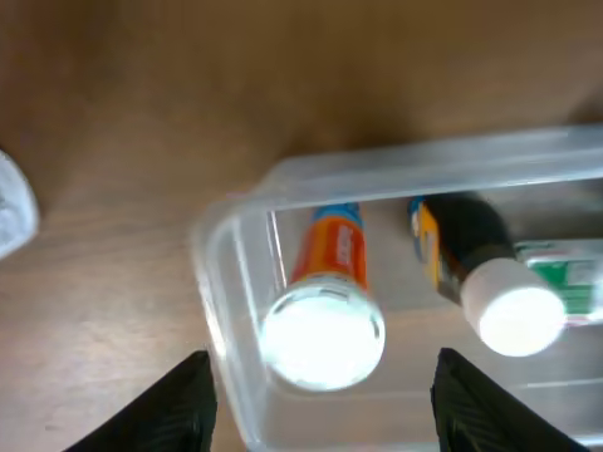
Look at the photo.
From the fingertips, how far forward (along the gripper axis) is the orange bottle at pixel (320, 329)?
0.7 inches
